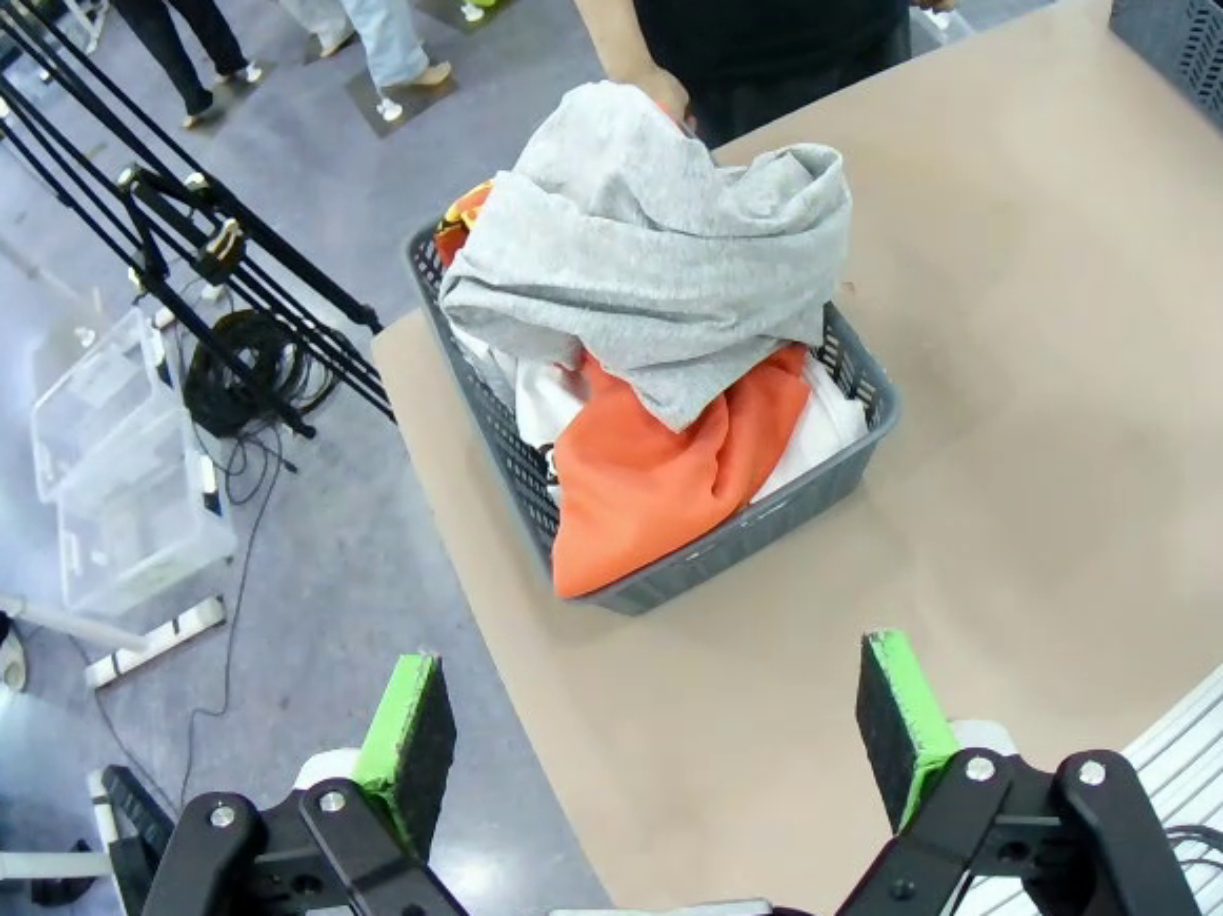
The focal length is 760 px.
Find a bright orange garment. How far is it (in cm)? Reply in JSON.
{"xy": [647, 489], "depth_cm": 38.7}
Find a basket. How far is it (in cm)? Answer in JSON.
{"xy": [864, 380], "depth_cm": 43.1}
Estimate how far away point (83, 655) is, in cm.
156.7
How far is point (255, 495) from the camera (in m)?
1.65
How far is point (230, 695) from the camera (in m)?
1.46
